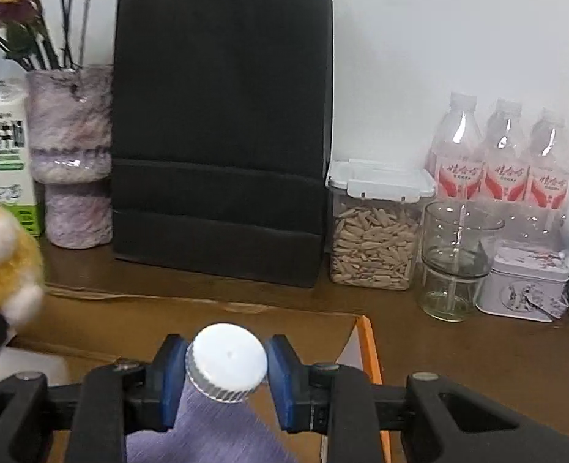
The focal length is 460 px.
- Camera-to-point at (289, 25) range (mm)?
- 432 millimeters
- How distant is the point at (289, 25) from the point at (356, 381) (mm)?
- 416 millimeters
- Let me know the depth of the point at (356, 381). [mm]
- 93 millimeters
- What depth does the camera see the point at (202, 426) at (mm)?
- 225 millimeters
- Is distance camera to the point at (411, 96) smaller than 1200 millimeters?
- yes
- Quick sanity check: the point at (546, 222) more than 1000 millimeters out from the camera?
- no
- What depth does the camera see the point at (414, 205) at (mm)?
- 477 millimeters
